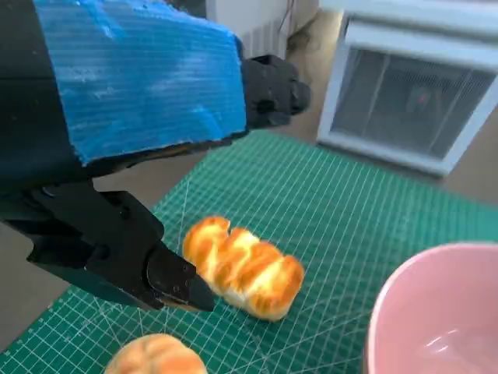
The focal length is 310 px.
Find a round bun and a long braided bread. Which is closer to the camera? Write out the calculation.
Round bun: at (154, 357), depth ~ 19.8 cm
Long braided bread: at (243, 267), depth ~ 26.2 cm
Comparison: 19.8 < 26.2
Answer: round bun
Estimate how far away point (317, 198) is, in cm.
36.4
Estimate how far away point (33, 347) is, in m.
0.244
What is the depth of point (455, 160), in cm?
134.0
